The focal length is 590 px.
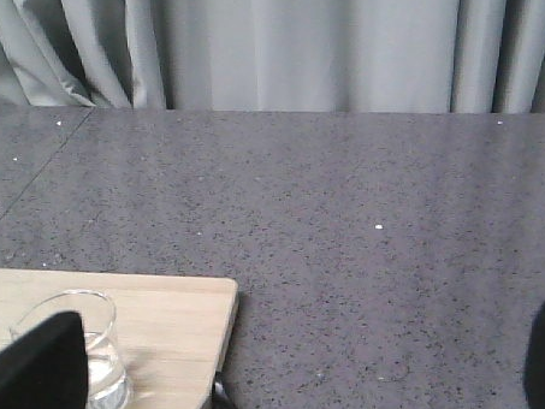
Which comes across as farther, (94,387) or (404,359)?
(404,359)

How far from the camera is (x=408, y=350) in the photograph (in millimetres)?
388

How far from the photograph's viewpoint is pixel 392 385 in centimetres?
36.5

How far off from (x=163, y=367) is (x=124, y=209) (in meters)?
0.21

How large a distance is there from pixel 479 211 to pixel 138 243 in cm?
29.9

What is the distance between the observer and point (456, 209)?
52.5cm

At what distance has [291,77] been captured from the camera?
27.48 inches

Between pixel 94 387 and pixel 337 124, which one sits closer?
pixel 94 387

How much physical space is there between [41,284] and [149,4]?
1.192ft

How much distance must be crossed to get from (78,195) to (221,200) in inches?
5.25

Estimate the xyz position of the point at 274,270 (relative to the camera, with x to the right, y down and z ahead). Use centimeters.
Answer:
(0.2, 5.1, 46.3)

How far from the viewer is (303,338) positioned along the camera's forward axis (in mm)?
400

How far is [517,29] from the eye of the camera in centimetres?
65.7

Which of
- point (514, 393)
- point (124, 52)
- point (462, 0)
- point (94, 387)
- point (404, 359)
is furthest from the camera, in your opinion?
point (124, 52)

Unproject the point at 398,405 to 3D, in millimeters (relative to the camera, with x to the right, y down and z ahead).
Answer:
(75, 120, 352)

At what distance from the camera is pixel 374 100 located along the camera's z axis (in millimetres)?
709

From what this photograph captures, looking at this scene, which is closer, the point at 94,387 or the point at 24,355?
the point at 24,355

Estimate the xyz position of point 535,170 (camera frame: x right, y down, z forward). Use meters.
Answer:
(0.266, -0.035, 0.580)

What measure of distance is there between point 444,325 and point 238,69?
0.43 meters

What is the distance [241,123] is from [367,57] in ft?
0.55

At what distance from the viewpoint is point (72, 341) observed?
0.11 meters

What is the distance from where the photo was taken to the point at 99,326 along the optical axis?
0.34 metres

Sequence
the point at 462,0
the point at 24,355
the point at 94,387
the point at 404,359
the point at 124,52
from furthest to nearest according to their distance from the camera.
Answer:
the point at 124,52 → the point at 462,0 → the point at 404,359 → the point at 94,387 → the point at 24,355
